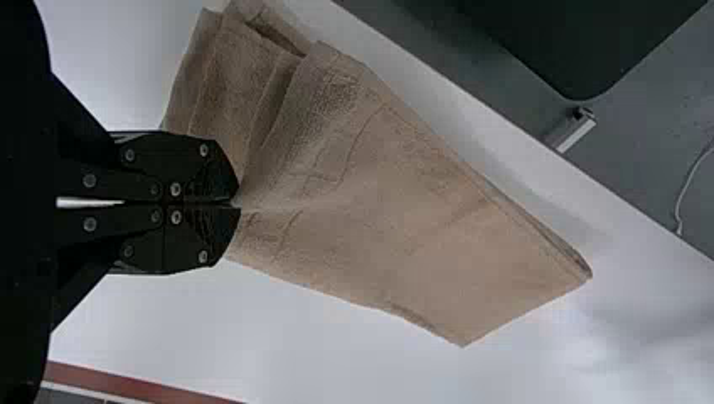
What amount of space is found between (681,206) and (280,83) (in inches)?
68.47

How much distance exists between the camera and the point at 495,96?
1.120 meters

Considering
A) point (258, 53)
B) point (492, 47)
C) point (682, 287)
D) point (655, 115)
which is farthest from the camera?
point (655, 115)

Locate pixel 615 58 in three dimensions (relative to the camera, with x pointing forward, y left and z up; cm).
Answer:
(71.8, -50.2, 28.3)

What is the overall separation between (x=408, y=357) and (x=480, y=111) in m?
0.374

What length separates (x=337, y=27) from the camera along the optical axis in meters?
0.243

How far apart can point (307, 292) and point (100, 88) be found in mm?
274

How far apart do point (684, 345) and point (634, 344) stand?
0.238ft

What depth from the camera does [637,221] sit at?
14.12 inches

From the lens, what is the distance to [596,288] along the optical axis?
1.391 ft

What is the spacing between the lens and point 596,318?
46.3cm

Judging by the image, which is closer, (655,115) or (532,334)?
(532,334)

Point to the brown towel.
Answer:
[396,209]

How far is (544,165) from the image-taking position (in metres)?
0.316

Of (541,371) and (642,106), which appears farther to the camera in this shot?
(642,106)

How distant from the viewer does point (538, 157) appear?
1.018ft

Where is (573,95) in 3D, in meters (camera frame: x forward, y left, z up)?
(0.759, -0.441, 0.221)

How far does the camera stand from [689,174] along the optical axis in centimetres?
132.3
